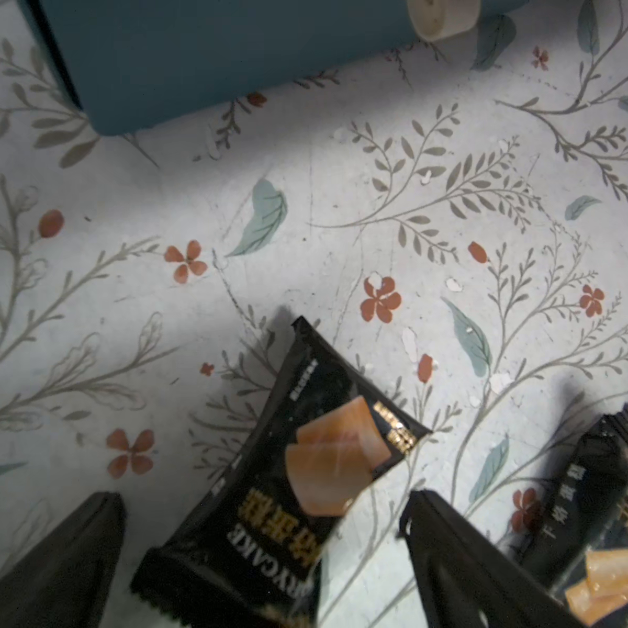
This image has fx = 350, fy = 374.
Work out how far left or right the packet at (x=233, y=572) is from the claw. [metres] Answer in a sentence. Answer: In the left-right direction, the packet at (x=233, y=572) is displaced from the claw by 0.010 metres to the left.
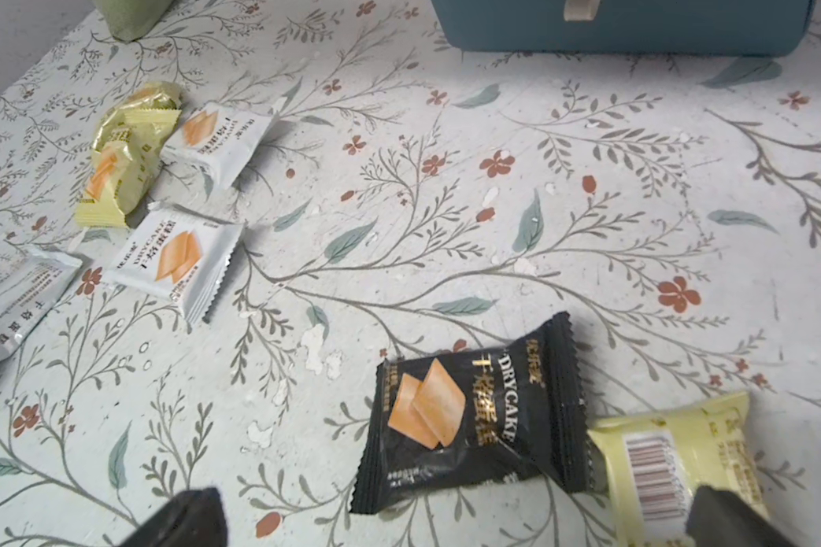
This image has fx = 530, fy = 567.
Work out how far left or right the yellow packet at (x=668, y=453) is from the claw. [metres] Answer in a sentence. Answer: In the left-right direction, the yellow packet at (x=668, y=453) is displaced from the claw by 0.063 metres to the right.
